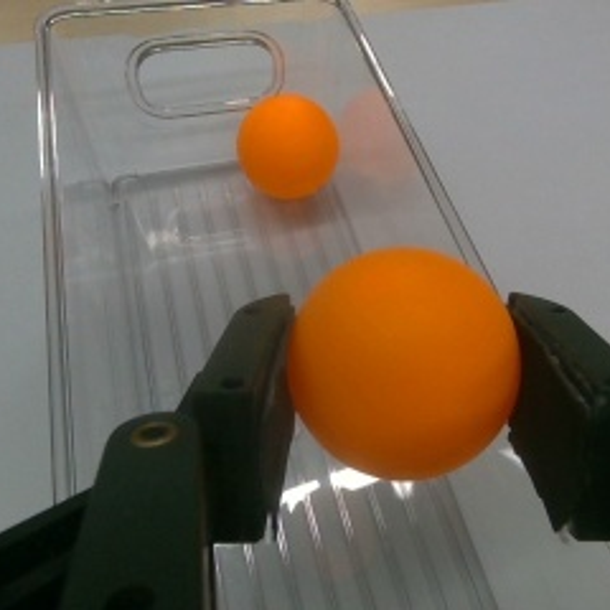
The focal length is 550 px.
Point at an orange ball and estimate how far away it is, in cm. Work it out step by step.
Position in the image: (288, 133)
Endpoints: (287, 95), (287, 199)
Size in the image = 199 - 95 = 104 px
Physical size ≈ 3.8 cm
Depth = focal length × physical size / size in the image = 550 × 3.8 / 104 = 20.1 cm
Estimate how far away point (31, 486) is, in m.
0.166
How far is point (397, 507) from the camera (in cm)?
17.2
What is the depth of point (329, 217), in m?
0.229
